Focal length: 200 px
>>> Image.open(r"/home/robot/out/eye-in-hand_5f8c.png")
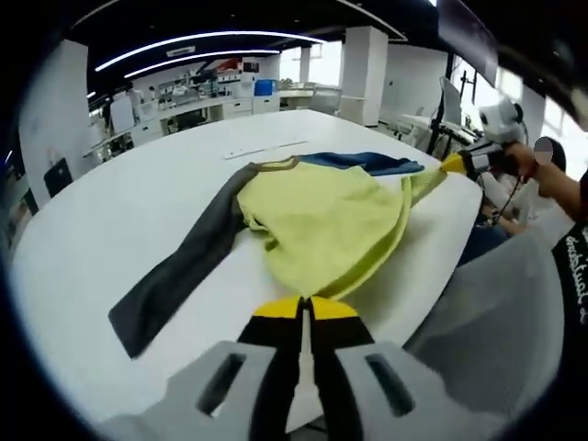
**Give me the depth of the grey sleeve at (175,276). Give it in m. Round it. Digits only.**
0.22

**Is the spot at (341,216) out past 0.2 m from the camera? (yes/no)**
yes

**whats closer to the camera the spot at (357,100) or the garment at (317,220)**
garment at (317,220)

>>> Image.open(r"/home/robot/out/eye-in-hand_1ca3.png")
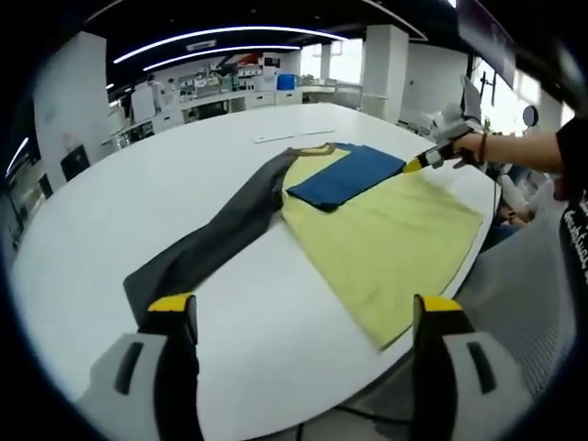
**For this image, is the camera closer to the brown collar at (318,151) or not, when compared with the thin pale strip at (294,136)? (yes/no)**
yes

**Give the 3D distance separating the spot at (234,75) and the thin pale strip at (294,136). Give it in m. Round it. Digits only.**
6.36

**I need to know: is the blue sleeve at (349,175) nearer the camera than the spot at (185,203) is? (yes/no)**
no

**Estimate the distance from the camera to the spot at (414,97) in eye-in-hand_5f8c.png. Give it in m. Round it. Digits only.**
3.64

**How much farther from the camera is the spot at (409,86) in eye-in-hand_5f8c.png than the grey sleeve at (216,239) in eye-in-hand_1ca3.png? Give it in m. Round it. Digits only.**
3.36

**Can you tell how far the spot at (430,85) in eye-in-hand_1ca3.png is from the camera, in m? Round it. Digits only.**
3.25

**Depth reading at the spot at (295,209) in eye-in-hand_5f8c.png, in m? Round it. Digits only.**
0.33

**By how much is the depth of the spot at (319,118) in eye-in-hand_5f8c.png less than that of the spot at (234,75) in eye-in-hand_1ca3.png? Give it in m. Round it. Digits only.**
3.78

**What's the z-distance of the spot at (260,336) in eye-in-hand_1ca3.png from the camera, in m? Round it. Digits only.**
0.16

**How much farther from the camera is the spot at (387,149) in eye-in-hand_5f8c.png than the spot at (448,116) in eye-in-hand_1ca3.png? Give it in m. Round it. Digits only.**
0.38

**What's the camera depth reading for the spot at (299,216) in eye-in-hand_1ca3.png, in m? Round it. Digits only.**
0.29

